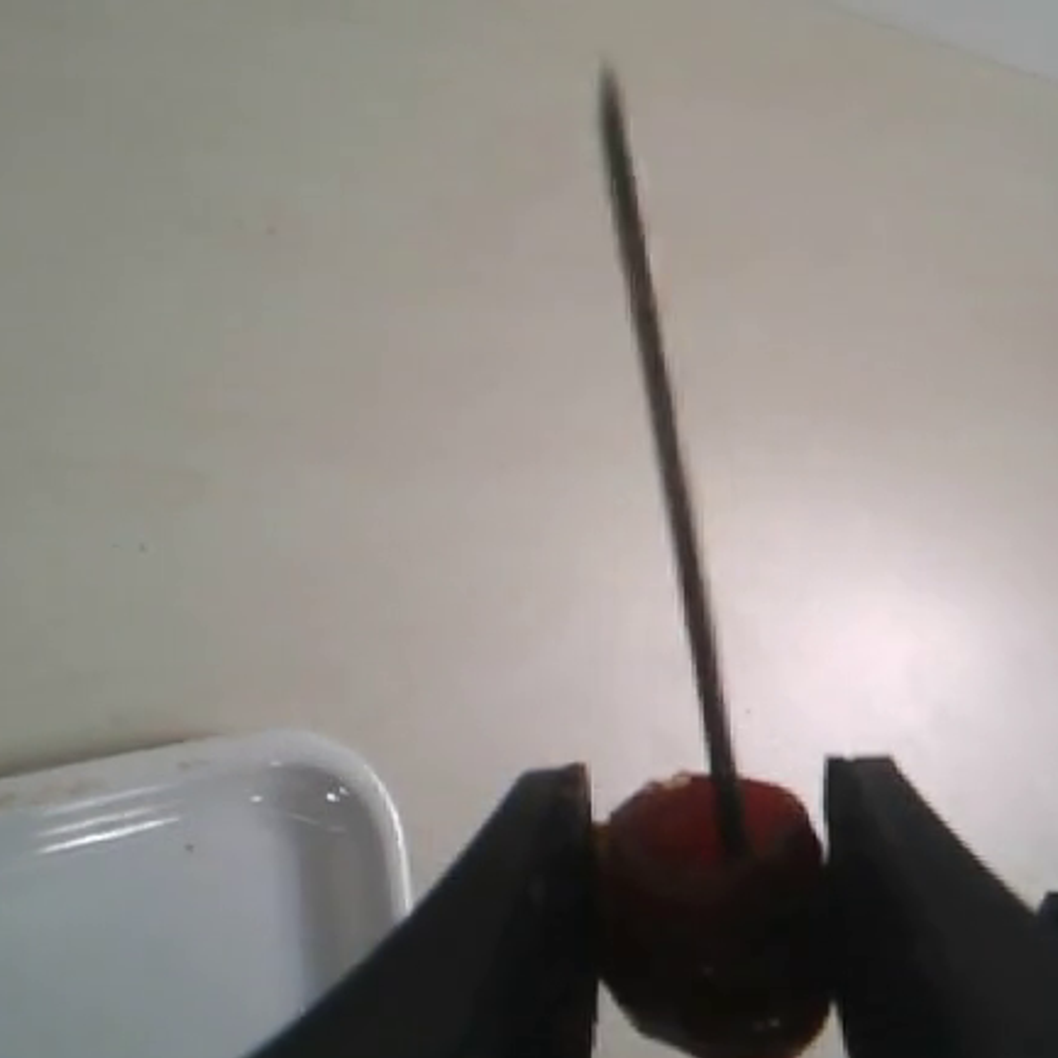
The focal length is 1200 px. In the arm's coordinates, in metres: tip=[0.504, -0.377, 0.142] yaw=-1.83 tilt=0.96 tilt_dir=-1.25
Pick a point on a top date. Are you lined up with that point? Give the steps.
Top date: at (717, 919)
Where the gripper would land if lowered straight down: (703, 852)
Gap right in the image ≈ -0.008 m
Gap up in the image ≈ -0.004 m
Image right, in the arm's axes = (cos(yaw), sin(yaw)) = (cos(-1.83), sin(-1.83)) = (-0.256, -0.967)
Image up, in the arm's axes = (-sin(yaw), cos(yaw)) = (0.967, -0.256)
Move = gap right × image right + gap up × image up = -0.008 × (-0.256, -0.967) + (-0.004) × (0.967, -0.256) = (-0.002, 0.009) m
Goal = tip + move = (0.504, -0.377) + (-0.002, 0.009) = (0.502, -0.368) m
Distance to move = √((-0.002)² + 0.009²) = 0.009 m
Lined up (within 0.02 m)? 0.009 < 0.02, so yes
